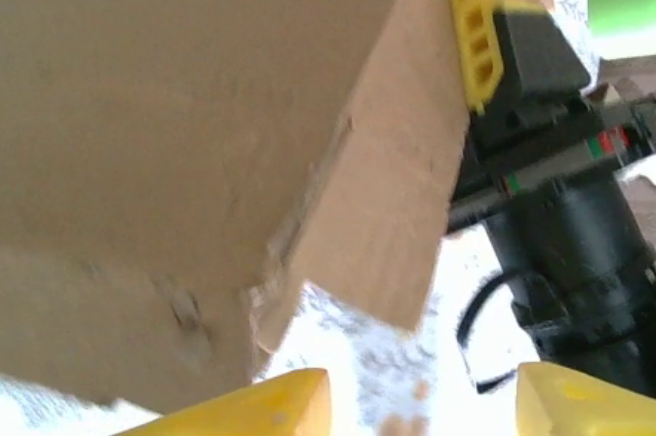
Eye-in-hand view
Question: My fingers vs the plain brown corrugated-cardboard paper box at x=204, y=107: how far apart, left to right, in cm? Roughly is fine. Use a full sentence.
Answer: In the left-right direction, the plain brown corrugated-cardboard paper box at x=204, y=107 is displaced from the claw by 7 centimetres to the left.

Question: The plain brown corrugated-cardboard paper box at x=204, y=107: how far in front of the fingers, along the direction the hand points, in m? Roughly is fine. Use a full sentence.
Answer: The plain brown corrugated-cardboard paper box at x=204, y=107 lies ahead of the gripper tips, along the gripper axis, by 0.10 metres.

